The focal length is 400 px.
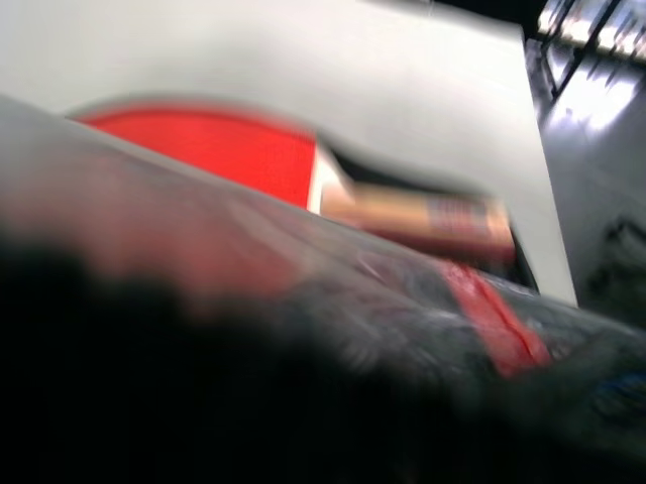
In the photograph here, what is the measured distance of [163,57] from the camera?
27.1 centimetres

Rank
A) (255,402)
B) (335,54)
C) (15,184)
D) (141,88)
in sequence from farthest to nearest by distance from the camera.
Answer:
(335,54) > (141,88) > (15,184) > (255,402)

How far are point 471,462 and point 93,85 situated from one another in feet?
0.878

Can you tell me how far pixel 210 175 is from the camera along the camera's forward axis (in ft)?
0.456

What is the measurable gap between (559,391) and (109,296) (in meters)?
0.120

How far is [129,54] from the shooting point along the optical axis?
26.4 centimetres

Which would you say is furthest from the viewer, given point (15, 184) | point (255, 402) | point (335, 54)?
point (335, 54)

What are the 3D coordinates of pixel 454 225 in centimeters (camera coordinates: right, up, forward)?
(7.0, 1.0, 21.1)

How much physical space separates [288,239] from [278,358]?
4.0 cm

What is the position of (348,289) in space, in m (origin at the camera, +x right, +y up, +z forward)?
(0.007, -0.013, 0.115)

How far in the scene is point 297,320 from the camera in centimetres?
10.3

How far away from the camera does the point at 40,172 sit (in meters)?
0.120

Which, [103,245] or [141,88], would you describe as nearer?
[103,245]

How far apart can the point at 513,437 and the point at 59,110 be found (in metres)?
0.256

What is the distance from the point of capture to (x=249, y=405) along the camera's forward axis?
83 millimetres

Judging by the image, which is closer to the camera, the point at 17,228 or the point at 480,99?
the point at 17,228

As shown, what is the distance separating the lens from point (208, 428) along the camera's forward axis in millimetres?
76

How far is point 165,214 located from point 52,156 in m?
0.045

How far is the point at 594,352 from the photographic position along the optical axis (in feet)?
0.386

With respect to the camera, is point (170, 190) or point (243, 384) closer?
point (243, 384)

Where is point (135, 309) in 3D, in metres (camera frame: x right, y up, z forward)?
(-0.045, -0.016, 0.094)

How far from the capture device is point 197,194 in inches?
5.08
